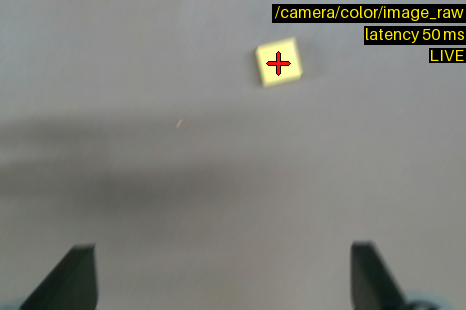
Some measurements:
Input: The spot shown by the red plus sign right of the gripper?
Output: Yes
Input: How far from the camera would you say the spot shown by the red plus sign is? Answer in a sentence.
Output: I'd say 565 mm.
